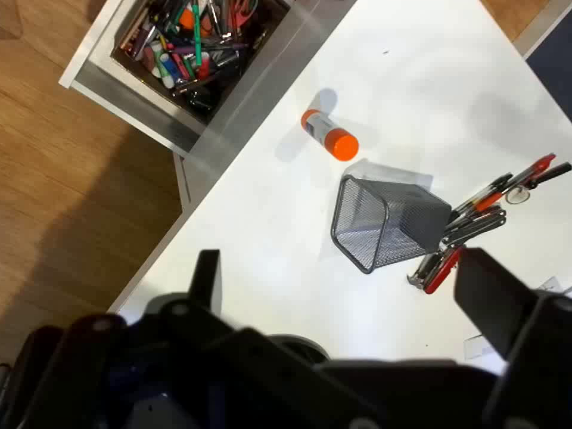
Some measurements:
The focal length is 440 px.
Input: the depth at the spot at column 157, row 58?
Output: The camera is 0.725 meters from the spot at column 157, row 58.
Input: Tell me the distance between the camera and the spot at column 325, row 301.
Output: Around 0.648 meters.
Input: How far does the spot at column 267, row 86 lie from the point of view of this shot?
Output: 0.579 meters, roughly.
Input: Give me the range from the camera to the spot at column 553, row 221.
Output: I'd say 0.704 meters.
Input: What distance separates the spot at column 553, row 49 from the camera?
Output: It's about 1.359 meters away.
